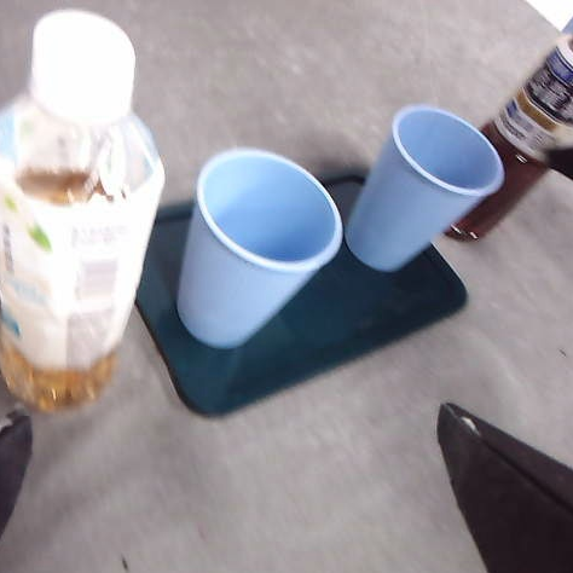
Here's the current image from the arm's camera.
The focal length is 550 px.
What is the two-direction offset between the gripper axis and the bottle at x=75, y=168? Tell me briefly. Move 56mm left and 44mm up to align with the bottle at x=75, y=168.
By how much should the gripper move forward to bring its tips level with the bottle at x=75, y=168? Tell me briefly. 87mm or so.
